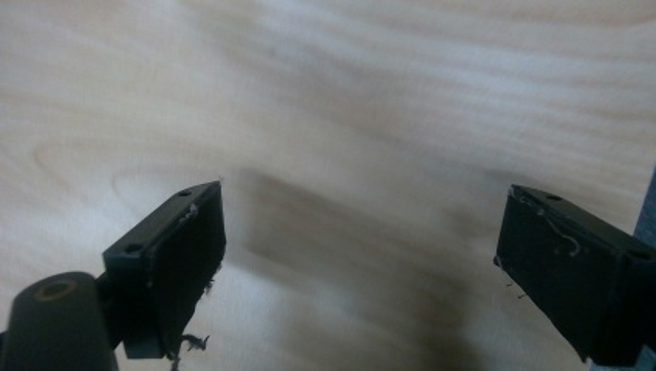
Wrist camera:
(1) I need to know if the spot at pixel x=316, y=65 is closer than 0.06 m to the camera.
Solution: no
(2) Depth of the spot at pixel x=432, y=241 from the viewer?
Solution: around 0.110 m
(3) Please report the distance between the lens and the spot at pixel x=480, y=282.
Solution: around 0.109 m
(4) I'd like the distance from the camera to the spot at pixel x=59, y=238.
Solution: around 0.115 m
